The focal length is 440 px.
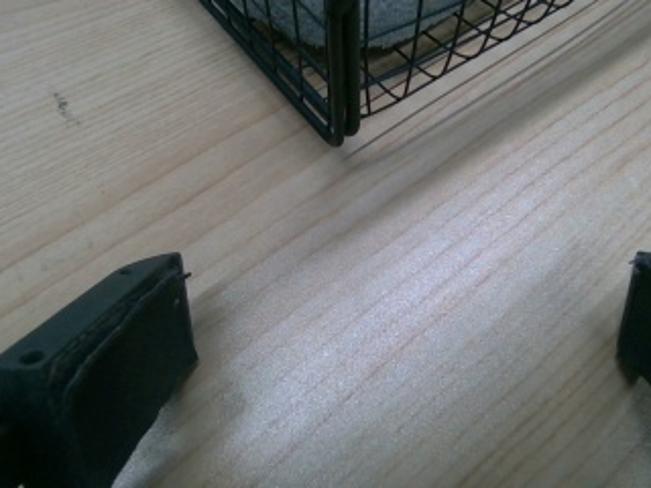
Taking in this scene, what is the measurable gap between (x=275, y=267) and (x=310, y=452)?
0.138ft

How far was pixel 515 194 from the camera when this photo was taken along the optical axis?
0.368 ft

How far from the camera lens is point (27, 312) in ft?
0.355

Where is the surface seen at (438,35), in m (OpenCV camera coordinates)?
(0.037, -0.067, 0.140)

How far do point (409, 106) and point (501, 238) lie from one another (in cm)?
4.8

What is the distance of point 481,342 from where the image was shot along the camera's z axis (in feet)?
0.314

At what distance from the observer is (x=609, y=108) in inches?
4.82

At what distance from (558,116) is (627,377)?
7.3cm

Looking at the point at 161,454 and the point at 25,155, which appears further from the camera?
the point at 25,155

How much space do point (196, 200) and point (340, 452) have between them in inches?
2.82

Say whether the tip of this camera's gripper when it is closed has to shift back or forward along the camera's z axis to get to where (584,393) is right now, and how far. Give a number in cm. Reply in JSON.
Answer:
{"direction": "back", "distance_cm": 2.3}

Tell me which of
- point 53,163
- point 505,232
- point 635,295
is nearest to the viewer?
point 635,295

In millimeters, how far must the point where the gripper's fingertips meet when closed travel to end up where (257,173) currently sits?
46

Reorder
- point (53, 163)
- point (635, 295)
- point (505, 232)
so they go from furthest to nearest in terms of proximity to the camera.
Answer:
point (53, 163) > point (505, 232) > point (635, 295)

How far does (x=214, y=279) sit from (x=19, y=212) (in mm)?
58

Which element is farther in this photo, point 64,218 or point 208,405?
point 64,218

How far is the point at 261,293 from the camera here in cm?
10.6

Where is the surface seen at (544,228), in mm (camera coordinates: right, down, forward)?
(55, -4, 107)

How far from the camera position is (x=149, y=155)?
0.416 feet

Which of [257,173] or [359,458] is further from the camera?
[257,173]

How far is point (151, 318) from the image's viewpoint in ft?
0.242

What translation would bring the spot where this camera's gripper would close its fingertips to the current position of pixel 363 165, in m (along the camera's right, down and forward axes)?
(-0.008, -0.029, 0.007)

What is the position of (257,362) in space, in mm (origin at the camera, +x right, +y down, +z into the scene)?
(-15, 26, 98)

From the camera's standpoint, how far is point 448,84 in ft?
0.430

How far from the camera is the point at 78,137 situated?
0.132 metres

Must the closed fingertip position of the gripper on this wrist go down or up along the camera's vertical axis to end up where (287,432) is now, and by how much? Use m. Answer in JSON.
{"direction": "down", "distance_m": 0.031}
